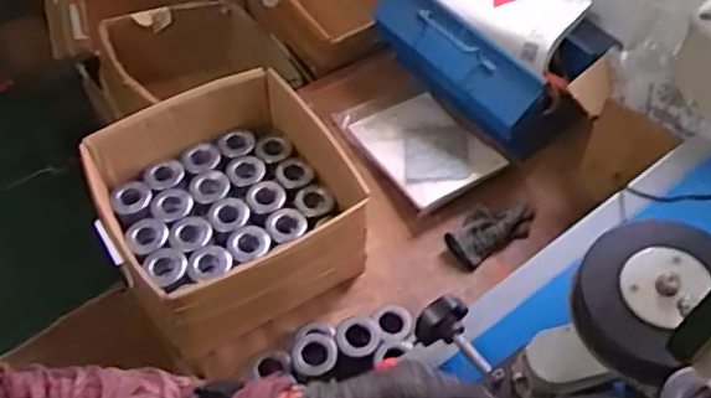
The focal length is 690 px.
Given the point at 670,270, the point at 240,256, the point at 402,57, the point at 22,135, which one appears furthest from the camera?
the point at 22,135

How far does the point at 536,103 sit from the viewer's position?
3.440 ft

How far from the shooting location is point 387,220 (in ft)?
3.709

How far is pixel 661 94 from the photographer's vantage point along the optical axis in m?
0.985

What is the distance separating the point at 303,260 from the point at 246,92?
31.6 centimetres

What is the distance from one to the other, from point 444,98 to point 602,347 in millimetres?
734

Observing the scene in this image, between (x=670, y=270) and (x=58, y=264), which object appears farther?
(x=58, y=264)

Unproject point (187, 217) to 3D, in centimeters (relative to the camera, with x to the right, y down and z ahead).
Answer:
(-25.0, 2.8, 102.8)

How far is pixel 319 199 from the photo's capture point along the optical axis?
3.456 ft

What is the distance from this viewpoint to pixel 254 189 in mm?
1062

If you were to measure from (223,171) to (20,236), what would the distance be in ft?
4.009

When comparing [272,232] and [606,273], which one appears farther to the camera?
[272,232]

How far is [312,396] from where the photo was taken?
1.448ft

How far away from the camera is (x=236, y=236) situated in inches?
39.89

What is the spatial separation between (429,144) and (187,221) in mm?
425

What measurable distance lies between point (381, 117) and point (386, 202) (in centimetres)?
19.1

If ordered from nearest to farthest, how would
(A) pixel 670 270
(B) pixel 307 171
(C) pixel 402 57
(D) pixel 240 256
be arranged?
1. (A) pixel 670 270
2. (D) pixel 240 256
3. (B) pixel 307 171
4. (C) pixel 402 57

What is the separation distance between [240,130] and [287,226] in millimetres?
201

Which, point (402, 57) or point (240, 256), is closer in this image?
point (240, 256)

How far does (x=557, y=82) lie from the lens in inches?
41.97

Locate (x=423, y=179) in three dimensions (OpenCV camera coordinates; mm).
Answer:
(112, -32, 1128)

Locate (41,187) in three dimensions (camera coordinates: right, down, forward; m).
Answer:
(-0.920, -0.033, 2.021)

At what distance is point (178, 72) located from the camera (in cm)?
144.7
